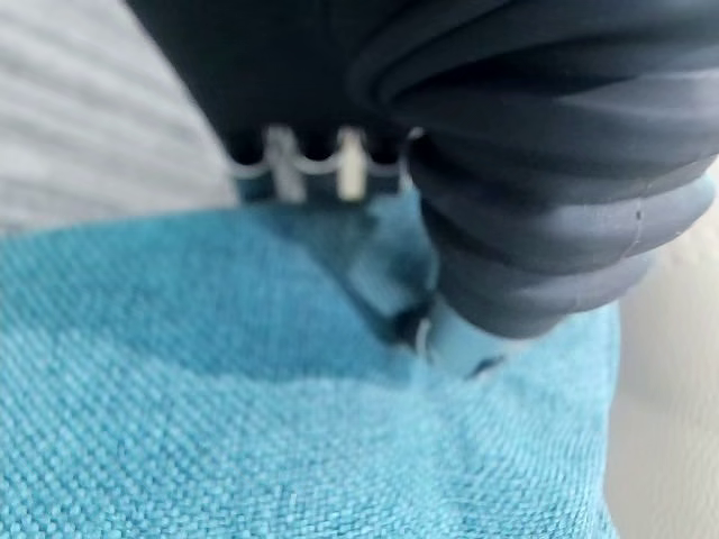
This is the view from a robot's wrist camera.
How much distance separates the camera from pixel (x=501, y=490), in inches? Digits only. 3.9
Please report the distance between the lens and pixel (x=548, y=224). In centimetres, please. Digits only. 7.0
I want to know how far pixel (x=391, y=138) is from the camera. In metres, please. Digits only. 0.111
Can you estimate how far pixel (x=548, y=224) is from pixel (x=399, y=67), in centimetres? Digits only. 4.1
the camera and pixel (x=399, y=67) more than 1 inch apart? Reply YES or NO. YES.
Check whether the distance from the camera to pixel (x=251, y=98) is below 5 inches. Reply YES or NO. YES.
